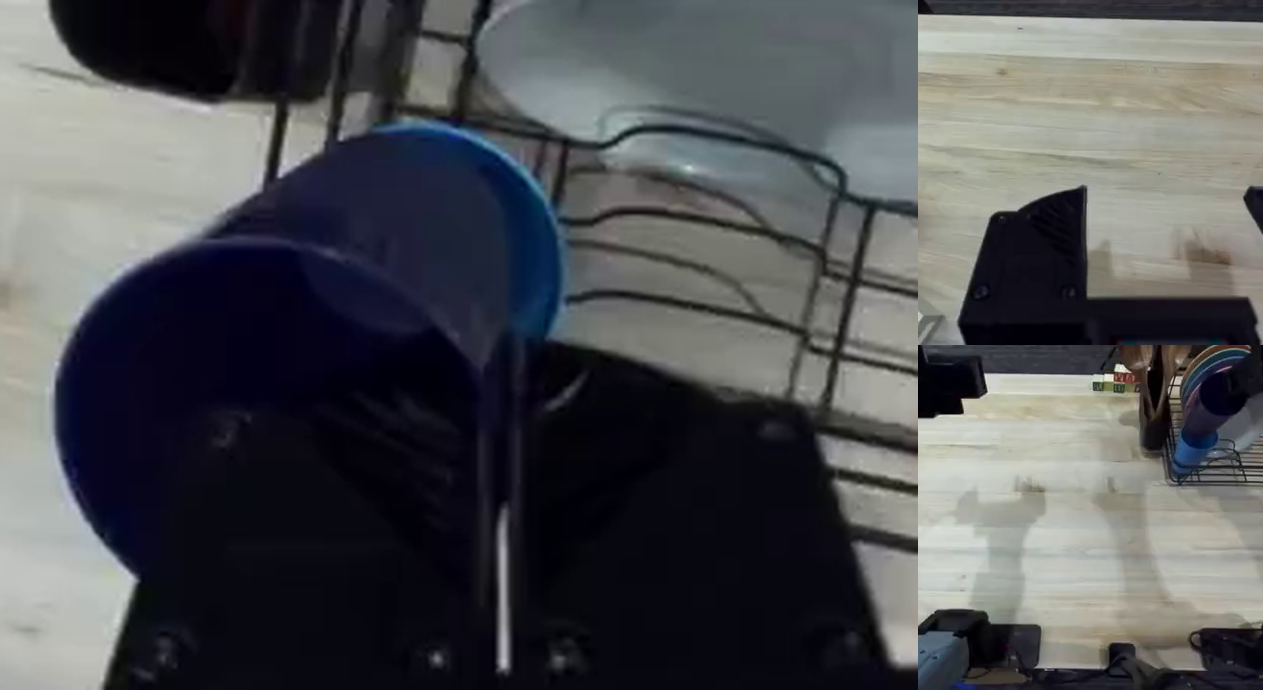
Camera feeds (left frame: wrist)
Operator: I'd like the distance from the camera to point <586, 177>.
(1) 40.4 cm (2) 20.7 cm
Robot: 1
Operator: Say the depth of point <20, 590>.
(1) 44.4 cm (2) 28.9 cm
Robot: 1
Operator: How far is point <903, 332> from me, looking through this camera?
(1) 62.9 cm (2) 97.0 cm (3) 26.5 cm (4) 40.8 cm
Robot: 4
